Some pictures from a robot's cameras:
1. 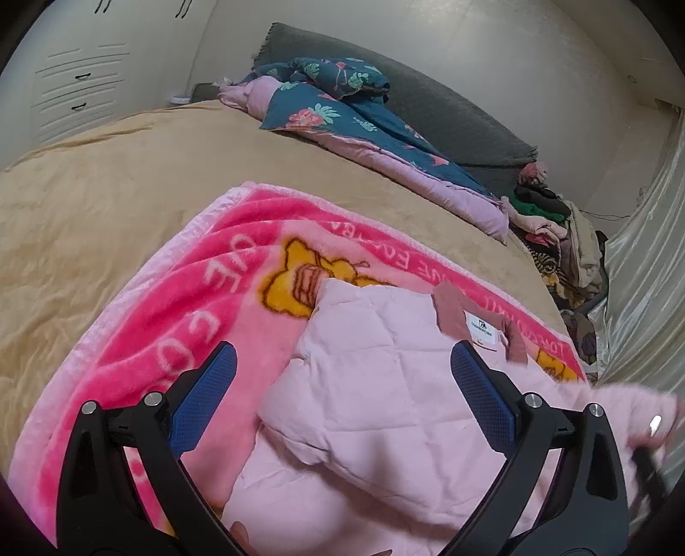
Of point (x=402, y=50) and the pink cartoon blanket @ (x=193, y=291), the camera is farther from point (x=402, y=50).
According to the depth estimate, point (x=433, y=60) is 140 centimeters from the camera.
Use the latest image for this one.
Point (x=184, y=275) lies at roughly 27 centimeters from the camera.
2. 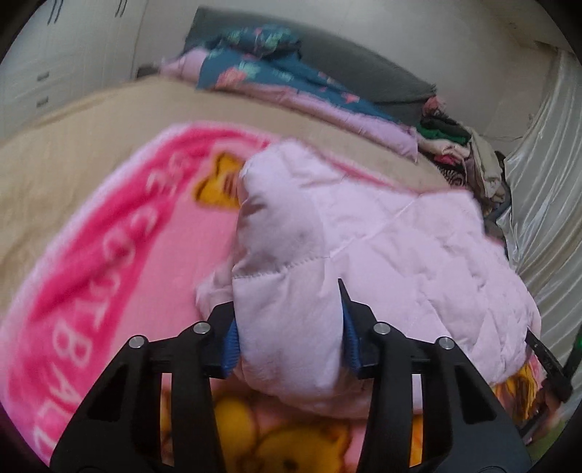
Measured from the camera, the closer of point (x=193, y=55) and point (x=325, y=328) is point (x=325, y=328).
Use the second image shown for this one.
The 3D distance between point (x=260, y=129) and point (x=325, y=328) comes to 65 centimeters.
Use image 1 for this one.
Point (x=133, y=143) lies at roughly 49 centimeters from the camera.
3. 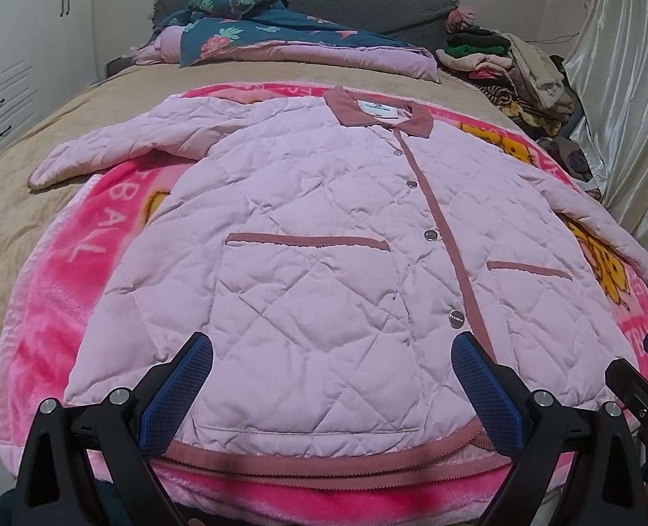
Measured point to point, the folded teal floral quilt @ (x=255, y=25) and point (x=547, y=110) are 178 centimeters apart.
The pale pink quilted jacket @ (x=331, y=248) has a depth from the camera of 25 centimeters.
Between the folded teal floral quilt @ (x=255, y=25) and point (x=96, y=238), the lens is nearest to point (x=96, y=238).
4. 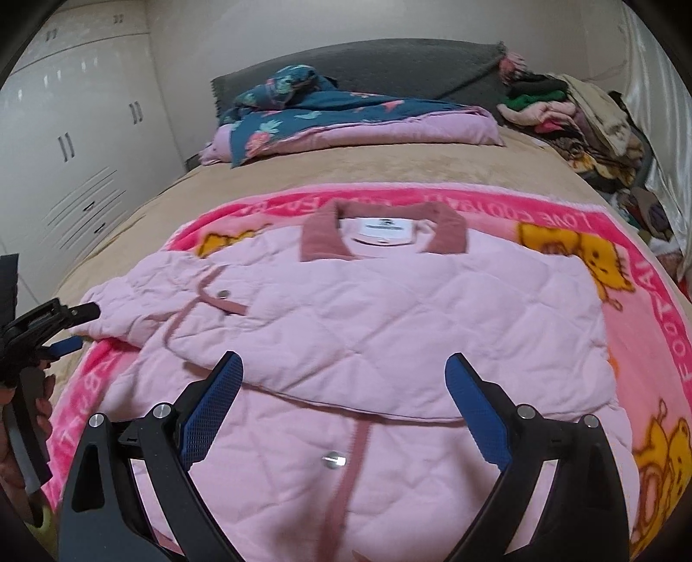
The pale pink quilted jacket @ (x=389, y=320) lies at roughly 22 centimeters from the camera.
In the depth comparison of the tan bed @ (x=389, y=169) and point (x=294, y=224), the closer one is point (x=294, y=224).
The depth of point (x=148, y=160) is 178 centimeters.
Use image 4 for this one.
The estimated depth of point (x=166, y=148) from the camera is 196 centimeters.
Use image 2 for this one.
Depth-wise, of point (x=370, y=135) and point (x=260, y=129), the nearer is point (x=260, y=129).
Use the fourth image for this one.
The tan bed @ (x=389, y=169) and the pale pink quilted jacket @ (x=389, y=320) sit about 61 centimeters from each other.
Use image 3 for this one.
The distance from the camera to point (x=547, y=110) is 127 centimeters.
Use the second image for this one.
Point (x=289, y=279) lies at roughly 10 centimeters from the camera.
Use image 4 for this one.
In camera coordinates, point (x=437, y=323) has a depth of 21 centimeters.
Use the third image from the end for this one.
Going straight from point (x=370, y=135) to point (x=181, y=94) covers 91 centimeters.
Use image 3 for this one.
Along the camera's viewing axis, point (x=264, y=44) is 99 centimeters out.
